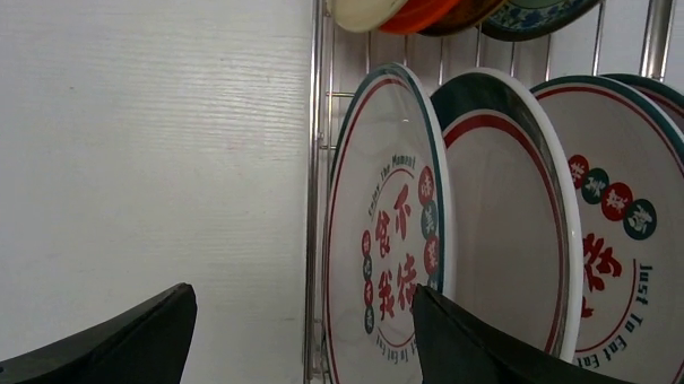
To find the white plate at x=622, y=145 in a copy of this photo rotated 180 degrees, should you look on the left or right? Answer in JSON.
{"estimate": "left"}
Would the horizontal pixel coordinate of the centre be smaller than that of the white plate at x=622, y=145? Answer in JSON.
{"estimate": "yes"}
